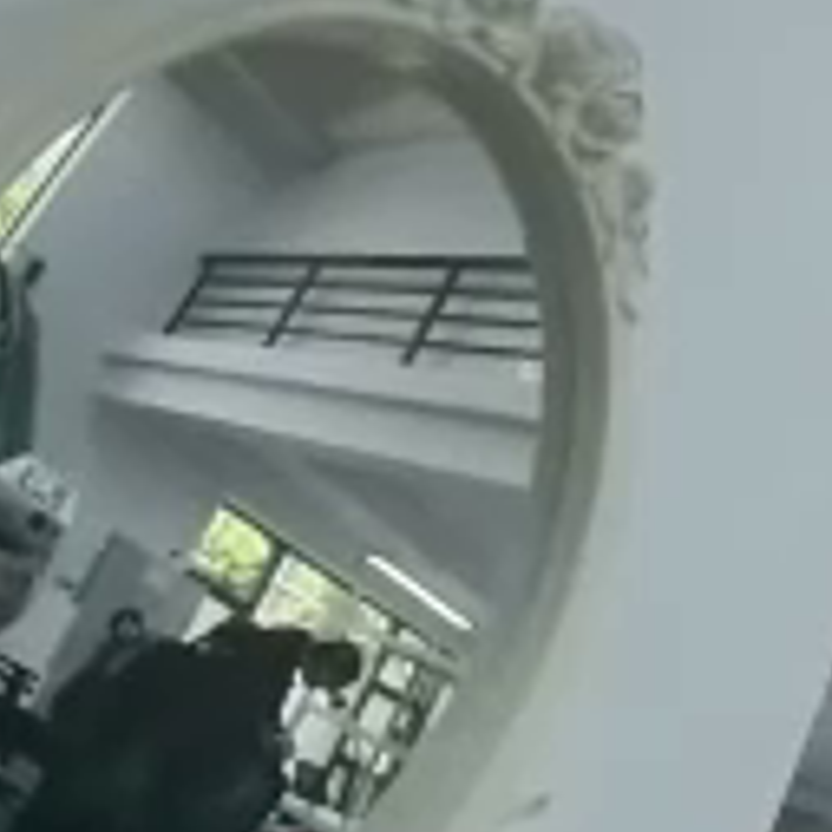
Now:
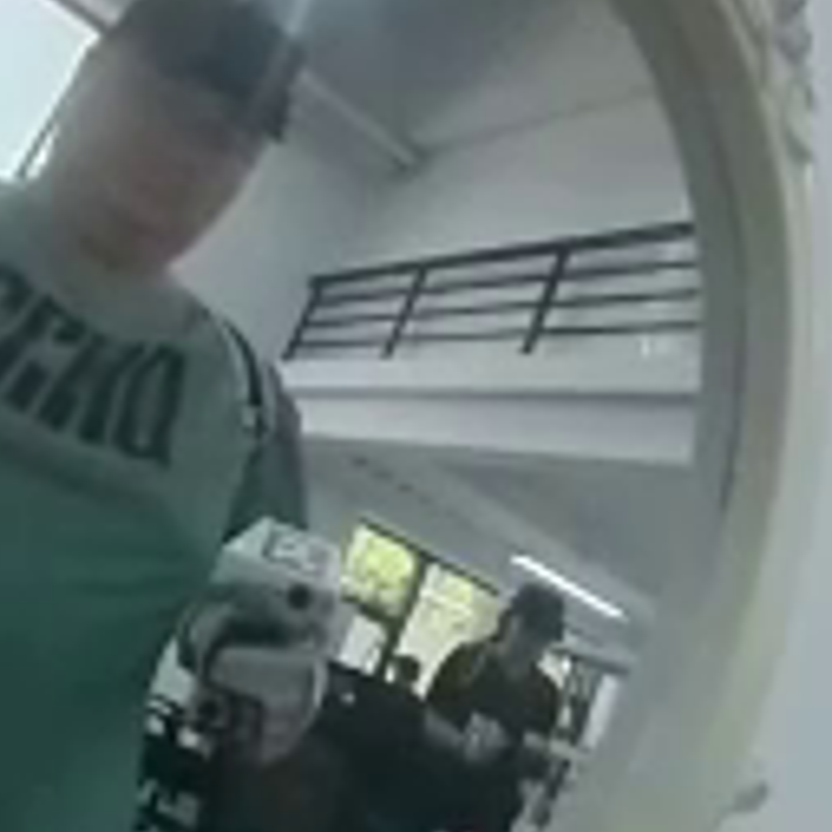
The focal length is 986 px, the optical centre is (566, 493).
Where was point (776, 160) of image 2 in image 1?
[609, 320]
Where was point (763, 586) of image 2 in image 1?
[558, 645]
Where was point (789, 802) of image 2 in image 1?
[565, 815]
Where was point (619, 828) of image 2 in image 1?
[425, 819]
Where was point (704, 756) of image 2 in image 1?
[497, 771]
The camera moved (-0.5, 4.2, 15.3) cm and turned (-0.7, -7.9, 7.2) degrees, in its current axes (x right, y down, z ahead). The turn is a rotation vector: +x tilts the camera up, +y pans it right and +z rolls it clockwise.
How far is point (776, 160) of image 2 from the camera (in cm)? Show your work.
In image 1: (609, 320)
Lens distortion: too large to triangulate
Estimated depth ≈ 50.5 cm
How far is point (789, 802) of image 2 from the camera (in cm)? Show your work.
In image 1: (565, 815)
Lens distortion: too large to triangulate
Estimated depth ≈ 59.3 cm
